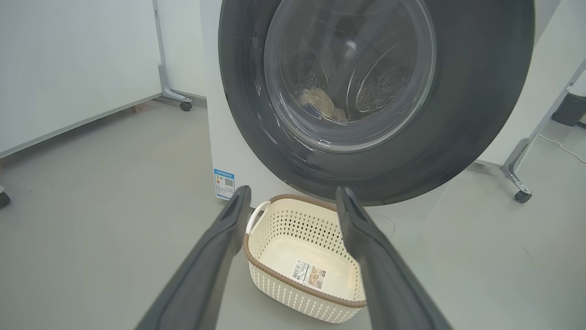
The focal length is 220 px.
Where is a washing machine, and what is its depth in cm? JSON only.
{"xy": [344, 112], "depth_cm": 53.7}
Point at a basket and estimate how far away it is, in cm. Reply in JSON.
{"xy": [300, 259], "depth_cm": 59.0}
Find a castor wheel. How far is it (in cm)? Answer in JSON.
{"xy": [522, 197], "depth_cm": 92.7}
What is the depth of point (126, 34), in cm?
107.0
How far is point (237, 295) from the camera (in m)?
0.50
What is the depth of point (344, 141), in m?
0.49
